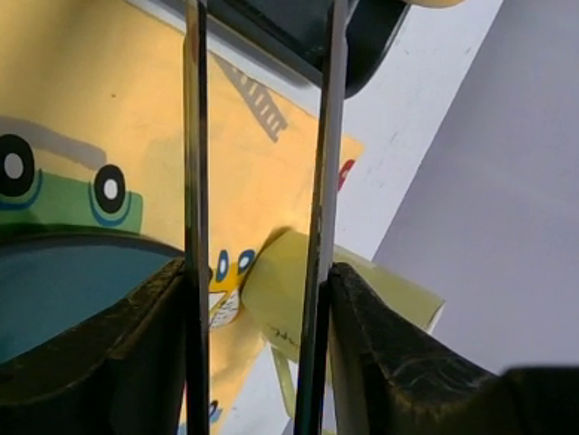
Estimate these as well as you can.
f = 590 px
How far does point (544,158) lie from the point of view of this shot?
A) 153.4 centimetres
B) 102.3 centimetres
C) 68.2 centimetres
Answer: C)
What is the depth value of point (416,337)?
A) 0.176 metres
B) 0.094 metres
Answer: B)
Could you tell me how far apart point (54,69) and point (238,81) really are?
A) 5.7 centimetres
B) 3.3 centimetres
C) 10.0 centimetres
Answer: C)
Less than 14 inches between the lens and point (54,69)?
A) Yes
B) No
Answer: A)
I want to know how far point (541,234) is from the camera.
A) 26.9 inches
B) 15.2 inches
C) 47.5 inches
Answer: A)
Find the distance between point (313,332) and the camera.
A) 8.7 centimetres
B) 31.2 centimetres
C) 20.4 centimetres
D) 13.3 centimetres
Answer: D)
